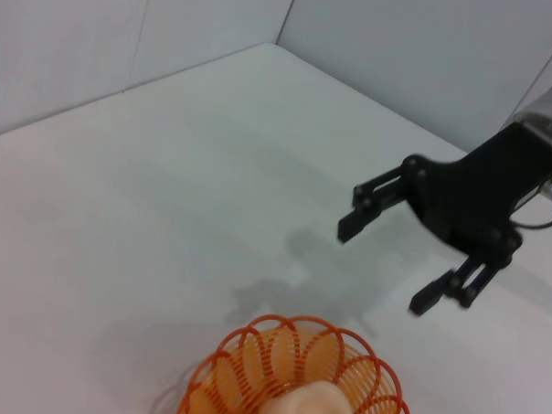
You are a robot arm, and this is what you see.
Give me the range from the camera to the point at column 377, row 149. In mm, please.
772mm

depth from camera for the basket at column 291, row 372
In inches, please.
15.8in

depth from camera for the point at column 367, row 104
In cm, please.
88.2cm

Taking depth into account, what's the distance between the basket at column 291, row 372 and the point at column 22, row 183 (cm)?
26.7cm

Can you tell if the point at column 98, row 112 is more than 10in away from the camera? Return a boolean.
true

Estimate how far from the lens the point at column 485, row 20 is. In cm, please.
77.4cm

